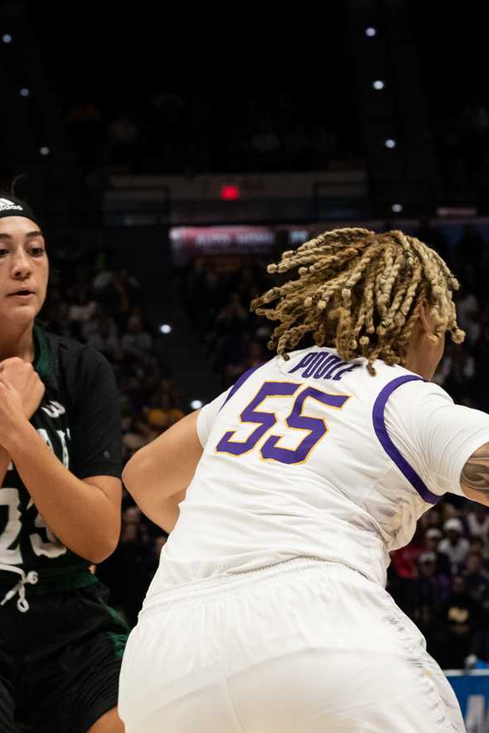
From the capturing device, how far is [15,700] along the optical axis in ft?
14.2

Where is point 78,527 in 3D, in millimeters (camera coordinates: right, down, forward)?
(-343, 332, 4138)

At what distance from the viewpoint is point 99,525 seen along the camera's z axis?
417 centimetres

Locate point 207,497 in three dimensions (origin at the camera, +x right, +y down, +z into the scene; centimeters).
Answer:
(-7, 24, 362)

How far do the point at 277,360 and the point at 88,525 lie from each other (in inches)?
24.1

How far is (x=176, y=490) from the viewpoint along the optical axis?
3.85m

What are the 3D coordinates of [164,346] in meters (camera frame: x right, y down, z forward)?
(-1.07, -0.26, 27.06)

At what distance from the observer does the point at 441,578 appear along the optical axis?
20.3 m

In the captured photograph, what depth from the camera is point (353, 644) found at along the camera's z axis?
10.9 ft

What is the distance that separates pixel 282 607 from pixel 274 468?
293 millimetres

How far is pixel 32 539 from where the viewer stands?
4396 mm

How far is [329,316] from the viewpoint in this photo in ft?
12.3

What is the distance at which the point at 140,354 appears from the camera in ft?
84.0

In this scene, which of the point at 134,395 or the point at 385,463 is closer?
the point at 385,463

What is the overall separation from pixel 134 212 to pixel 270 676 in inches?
959

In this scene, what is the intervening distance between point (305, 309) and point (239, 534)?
498 millimetres

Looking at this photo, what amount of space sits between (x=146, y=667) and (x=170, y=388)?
2137cm

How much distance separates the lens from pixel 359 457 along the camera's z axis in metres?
3.51

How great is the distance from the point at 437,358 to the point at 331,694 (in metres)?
0.85
